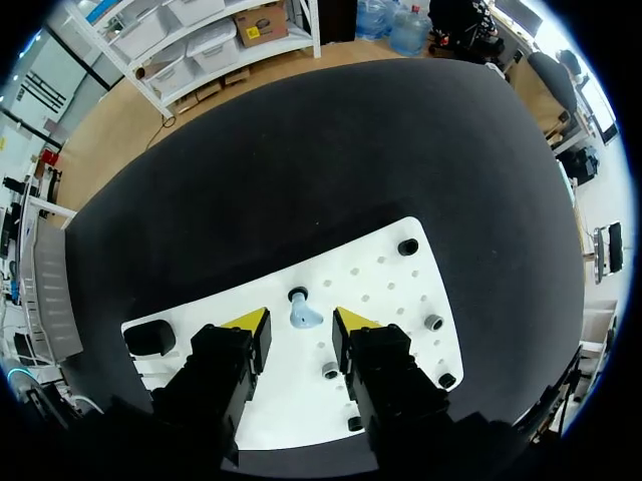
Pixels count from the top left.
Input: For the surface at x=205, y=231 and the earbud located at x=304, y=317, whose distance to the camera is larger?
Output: the surface at x=205, y=231
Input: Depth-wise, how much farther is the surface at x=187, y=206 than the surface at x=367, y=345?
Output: 0.087 meters
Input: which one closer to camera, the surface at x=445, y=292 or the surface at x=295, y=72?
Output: the surface at x=445, y=292
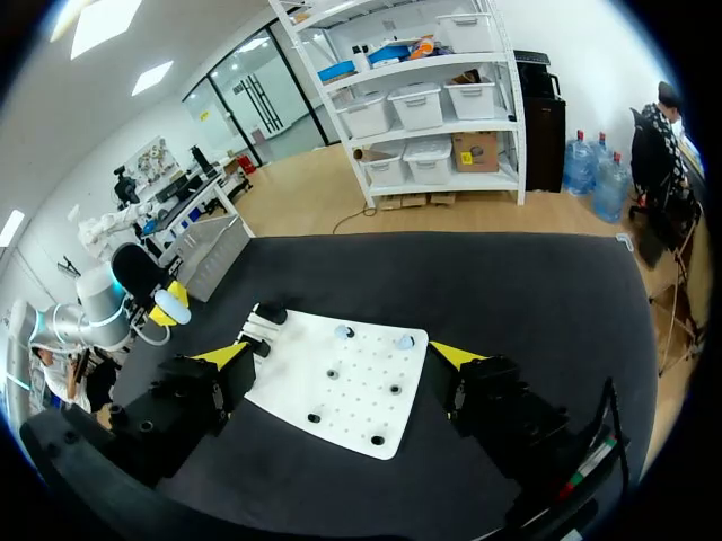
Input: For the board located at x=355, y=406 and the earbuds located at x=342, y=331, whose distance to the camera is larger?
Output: the earbuds
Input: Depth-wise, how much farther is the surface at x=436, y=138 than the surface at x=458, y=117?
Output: 0.347 meters
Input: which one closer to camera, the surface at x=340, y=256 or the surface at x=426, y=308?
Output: the surface at x=426, y=308
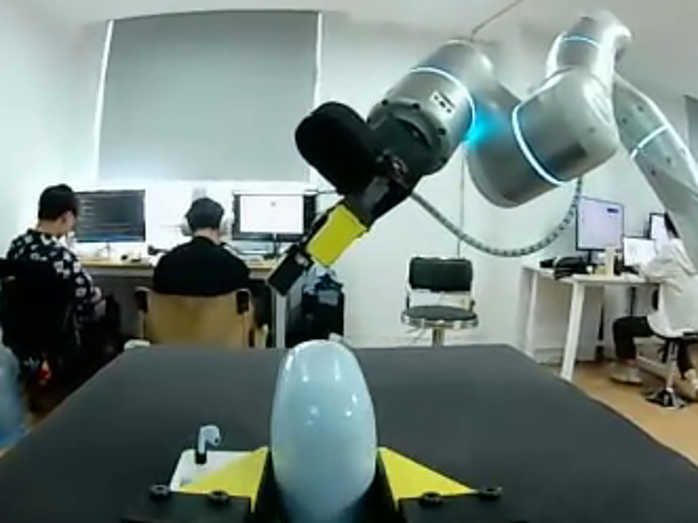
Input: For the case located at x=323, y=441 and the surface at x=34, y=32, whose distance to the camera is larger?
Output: the surface at x=34, y=32
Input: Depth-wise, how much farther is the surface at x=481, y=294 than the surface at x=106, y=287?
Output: 0.656 meters
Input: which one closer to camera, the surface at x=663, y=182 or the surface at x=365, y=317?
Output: the surface at x=663, y=182
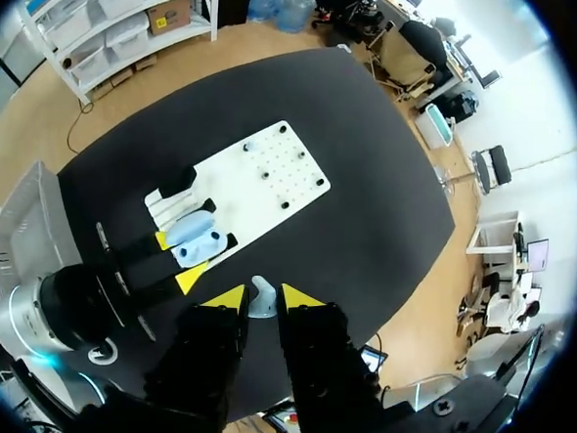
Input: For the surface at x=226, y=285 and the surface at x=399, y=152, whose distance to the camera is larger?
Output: the surface at x=399, y=152
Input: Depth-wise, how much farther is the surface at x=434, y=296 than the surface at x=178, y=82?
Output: 0.395 meters
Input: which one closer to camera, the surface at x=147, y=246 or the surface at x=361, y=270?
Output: the surface at x=147, y=246
